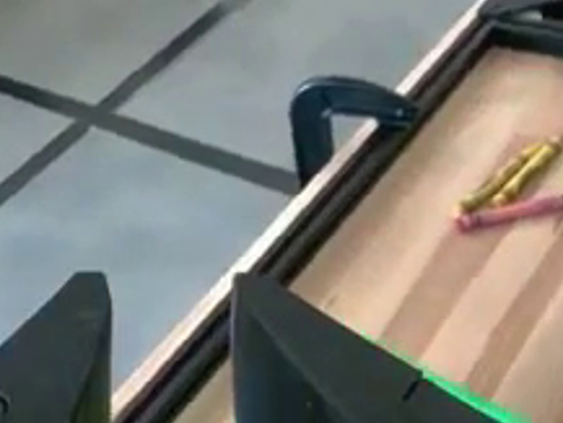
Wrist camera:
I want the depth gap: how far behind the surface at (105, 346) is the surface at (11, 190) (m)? 2.02 m
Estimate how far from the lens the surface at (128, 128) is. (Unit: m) 2.26 m
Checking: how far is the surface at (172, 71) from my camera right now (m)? 2.45 m
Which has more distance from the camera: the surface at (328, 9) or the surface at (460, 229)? The surface at (328, 9)
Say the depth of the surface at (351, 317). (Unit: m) 0.55 m
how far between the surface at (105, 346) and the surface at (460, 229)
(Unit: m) 0.53 m
